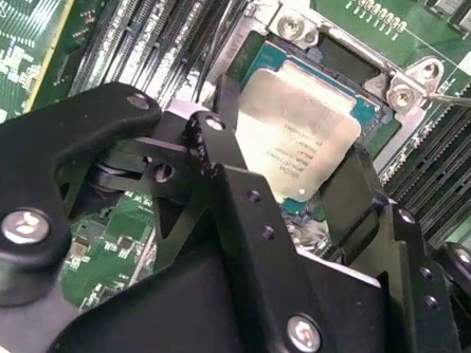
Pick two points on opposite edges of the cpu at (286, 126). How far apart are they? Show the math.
Physical size ~ 4.3 cm
Opposite edges: (240, 96), (340, 162)
Size in the image = sqrt((340 - 240)**2 + (162 - 96)**2) = 120 px
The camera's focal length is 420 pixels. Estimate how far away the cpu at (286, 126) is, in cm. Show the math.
Distance from the camera = focal length * physical size / size in the image = 420 * 4.3 / 120 = 15.1 cm
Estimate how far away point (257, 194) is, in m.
0.087
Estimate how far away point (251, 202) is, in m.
0.083
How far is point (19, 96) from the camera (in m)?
0.153
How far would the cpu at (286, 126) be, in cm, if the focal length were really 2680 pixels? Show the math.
Distance from the camera = focal length * physical size / size in the image = 2680 * 4.3 / 120 = 96.0 cm
